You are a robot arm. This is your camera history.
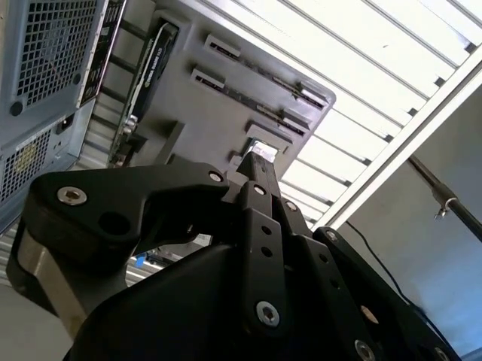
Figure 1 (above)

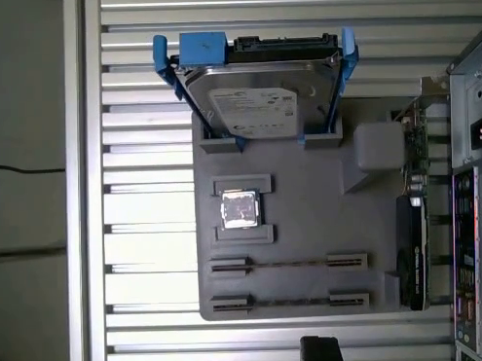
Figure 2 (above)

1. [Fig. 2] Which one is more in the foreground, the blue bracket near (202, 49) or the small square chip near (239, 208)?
blue bracket
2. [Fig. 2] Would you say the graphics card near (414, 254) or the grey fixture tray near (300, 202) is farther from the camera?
grey fixture tray
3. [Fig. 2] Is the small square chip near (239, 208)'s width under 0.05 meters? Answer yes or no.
Yes.
